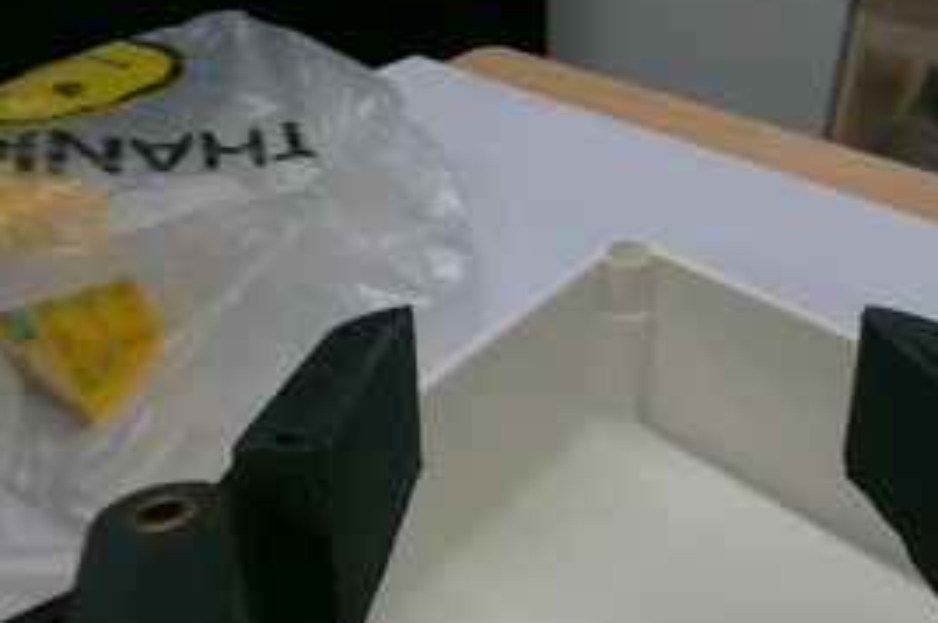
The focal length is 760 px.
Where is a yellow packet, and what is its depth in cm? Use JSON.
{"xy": [85, 344], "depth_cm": 30.5}
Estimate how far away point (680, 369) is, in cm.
29.8
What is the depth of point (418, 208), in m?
0.408
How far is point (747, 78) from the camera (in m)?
1.565
